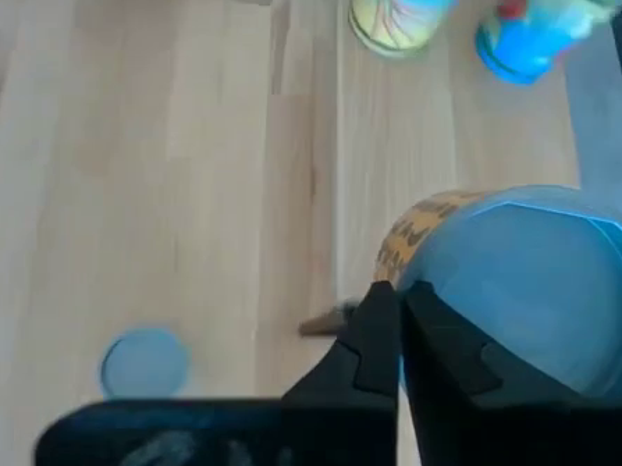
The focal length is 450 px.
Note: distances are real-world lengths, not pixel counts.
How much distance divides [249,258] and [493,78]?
0.262 meters

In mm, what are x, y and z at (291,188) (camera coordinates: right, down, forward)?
(-18, -45, 452)

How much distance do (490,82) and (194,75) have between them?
28.9cm

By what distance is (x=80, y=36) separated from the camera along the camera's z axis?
45.4 cm

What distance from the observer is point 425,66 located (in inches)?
13.27

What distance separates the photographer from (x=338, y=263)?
28.5cm

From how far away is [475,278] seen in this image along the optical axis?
0.118m

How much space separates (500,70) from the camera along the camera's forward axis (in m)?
0.342

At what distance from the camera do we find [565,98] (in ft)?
1.159

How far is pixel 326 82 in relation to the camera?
490 mm

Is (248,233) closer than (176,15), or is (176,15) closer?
(248,233)

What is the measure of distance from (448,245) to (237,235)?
0.331 m

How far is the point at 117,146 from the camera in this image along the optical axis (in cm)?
43.3

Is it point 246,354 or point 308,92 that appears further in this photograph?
point 308,92

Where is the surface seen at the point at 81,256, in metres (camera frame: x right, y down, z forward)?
(-0.197, 0.020, 0.403)

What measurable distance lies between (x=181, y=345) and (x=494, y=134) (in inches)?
11.68

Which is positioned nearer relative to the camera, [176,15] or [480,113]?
[480,113]

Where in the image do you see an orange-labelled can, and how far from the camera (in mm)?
[528,296], 119 mm
